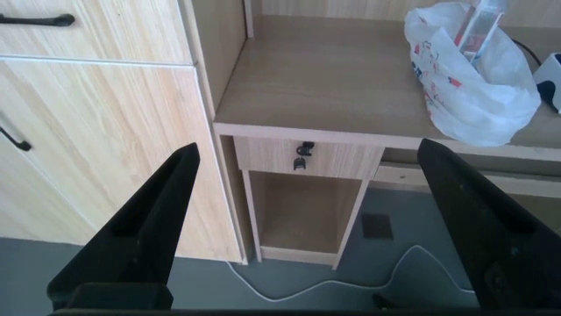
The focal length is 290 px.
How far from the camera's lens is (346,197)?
82.3 cm

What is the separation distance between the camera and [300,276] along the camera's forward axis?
1019mm

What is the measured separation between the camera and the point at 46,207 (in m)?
0.892

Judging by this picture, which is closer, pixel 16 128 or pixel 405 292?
pixel 16 128

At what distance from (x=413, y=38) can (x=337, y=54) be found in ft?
0.564

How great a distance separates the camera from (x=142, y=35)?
393mm

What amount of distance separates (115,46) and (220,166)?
28.2cm

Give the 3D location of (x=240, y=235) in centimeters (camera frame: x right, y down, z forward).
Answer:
(-12.2, 21.3, 86.3)

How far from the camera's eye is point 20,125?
0.584m

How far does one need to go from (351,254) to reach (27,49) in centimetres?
103.5

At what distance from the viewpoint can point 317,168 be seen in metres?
0.585

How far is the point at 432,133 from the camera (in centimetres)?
48.9

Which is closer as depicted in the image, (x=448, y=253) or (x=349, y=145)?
(x=349, y=145)

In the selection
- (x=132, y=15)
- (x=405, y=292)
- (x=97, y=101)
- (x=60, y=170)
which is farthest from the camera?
(x=405, y=292)

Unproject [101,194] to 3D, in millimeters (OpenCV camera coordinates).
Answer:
(-485, 79, 764)

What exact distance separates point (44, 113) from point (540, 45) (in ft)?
3.722

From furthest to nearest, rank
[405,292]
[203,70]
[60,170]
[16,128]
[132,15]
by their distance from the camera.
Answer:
[405,292] → [60,170] → [16,128] → [203,70] → [132,15]

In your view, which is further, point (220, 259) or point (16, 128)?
point (220, 259)

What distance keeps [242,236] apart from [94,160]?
44.7cm

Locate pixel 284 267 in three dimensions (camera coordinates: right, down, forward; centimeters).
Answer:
(1.1, 37.2, 104.0)

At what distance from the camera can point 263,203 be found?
93.9 cm

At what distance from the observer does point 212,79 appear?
1.575ft

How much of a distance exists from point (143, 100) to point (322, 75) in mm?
349
